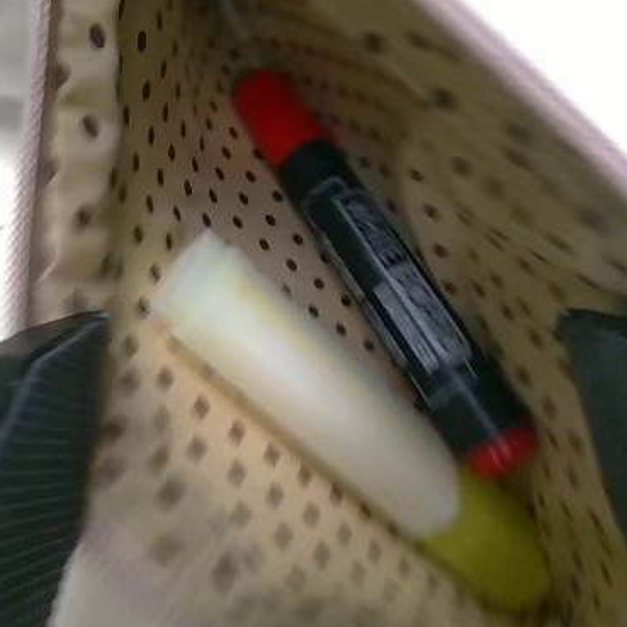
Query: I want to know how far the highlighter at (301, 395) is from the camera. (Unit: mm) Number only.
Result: 130
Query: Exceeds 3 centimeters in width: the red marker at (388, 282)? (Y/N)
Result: N.
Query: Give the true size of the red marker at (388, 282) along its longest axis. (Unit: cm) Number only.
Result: 9.9
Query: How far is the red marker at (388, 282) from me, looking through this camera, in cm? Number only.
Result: 13.9
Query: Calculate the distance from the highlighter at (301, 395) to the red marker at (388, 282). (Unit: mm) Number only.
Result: 30
